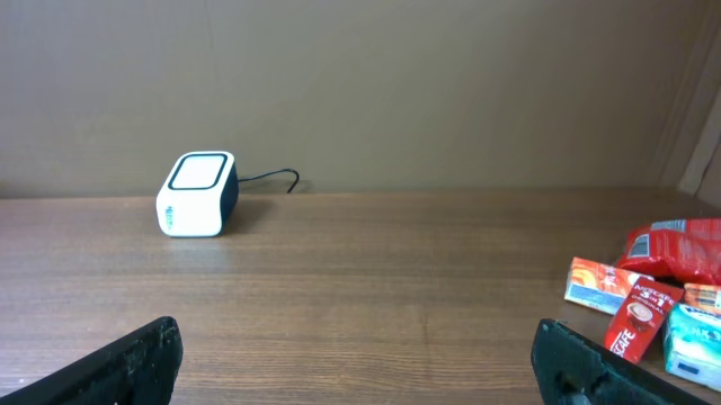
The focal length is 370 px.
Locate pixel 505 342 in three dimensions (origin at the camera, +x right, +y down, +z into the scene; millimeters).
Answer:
(133, 127, 326)

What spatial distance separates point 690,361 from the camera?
0.285m

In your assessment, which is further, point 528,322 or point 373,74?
point 373,74

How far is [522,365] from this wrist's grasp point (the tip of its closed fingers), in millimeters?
270

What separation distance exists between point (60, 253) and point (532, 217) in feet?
2.149

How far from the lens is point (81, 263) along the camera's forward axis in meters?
0.457

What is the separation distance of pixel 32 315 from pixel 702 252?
71.2 centimetres

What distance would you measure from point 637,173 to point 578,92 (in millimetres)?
189

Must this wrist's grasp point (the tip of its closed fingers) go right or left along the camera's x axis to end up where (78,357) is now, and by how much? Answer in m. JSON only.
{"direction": "left", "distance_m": 0.249}

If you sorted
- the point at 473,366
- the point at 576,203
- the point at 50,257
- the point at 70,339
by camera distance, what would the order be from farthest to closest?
the point at 576,203 → the point at 50,257 → the point at 70,339 → the point at 473,366

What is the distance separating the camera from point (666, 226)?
1.410 ft

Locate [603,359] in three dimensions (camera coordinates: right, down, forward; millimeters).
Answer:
(48, 31, 70)

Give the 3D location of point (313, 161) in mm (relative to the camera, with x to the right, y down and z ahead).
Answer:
(-73, -69, 623)

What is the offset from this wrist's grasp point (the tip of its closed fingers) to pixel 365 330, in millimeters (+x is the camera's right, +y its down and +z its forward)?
(8, 87, 250)

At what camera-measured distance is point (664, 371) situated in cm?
29.8

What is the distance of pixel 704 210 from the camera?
53.7 cm

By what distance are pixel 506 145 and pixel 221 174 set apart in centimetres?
45.2

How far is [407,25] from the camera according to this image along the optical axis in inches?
20.85

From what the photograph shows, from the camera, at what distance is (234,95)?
22.75 inches

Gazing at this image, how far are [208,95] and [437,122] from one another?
36.7 centimetres

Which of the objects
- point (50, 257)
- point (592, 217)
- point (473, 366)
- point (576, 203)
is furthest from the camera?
point (576, 203)

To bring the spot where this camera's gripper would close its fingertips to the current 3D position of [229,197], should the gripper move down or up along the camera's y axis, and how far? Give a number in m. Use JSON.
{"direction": "up", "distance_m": 0.041}

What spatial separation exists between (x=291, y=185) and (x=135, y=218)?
248mm

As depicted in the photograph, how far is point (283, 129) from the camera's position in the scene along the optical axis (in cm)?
60.1

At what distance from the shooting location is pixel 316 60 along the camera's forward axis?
0.552 metres

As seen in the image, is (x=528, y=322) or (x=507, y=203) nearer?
(x=528, y=322)

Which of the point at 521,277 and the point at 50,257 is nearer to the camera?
the point at 521,277
